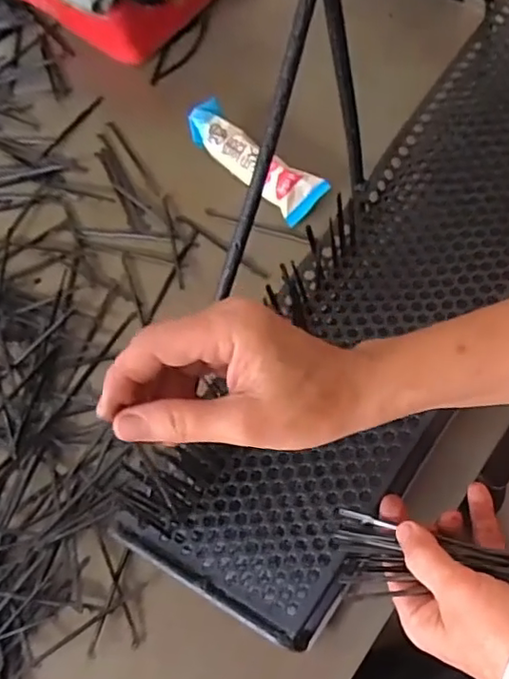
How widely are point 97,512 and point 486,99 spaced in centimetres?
43.7

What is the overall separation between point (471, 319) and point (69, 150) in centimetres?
49.3

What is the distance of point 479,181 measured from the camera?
18.29 inches

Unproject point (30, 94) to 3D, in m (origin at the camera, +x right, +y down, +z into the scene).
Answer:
(-0.209, -0.226, 0.746)

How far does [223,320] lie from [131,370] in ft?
0.156

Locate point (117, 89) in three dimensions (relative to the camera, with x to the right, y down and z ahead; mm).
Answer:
(-123, -232, 724)

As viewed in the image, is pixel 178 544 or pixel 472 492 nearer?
pixel 472 492

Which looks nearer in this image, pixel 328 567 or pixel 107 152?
pixel 328 567

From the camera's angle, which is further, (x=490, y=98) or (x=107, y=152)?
(x=107, y=152)

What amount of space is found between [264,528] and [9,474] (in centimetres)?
23.9

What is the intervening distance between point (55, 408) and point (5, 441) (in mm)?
46

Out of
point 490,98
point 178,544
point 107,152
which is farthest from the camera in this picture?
point 107,152

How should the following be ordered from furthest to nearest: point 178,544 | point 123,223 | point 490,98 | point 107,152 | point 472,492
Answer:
point 107,152 → point 123,223 → point 490,98 → point 178,544 → point 472,492

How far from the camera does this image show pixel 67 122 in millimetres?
712

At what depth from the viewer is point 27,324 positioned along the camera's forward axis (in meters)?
0.589

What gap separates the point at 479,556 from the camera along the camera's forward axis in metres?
0.293

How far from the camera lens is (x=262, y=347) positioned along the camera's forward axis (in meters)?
0.281

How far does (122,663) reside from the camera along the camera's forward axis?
42.4 centimetres

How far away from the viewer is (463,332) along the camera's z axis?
0.985 feet

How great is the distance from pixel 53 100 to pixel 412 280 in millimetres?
462

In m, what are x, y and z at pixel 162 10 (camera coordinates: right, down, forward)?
(-0.076, -0.306, 0.726)

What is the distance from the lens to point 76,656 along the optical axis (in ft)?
1.410

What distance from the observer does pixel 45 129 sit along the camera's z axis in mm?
705
